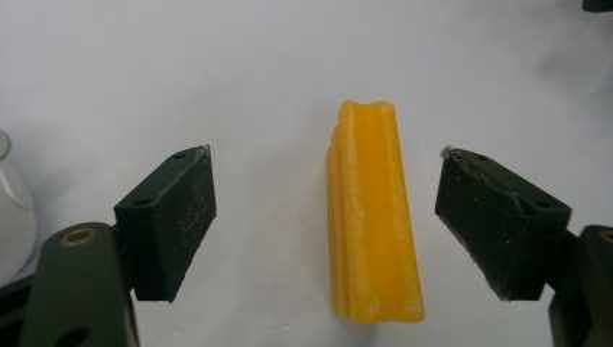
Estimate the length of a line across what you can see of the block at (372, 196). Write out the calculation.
True span ≈ 10.5 cm
Edge pixels: (369, 103), (378, 323)
Span in the image = √((378 − 369)² + (323 − 103)²) = 220 px
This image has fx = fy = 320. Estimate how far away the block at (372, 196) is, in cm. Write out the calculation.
Depth = focal length × true span ÷ span in the image = 320 × 10.5 ÷ 220 = 15.3 cm
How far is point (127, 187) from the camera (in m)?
0.212
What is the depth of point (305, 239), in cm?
20.6
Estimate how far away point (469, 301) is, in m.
0.197
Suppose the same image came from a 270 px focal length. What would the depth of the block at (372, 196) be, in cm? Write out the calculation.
Depth = focal length × true span ÷ span in the image = 270 × 10.5 ÷ 220 = 12.9 cm
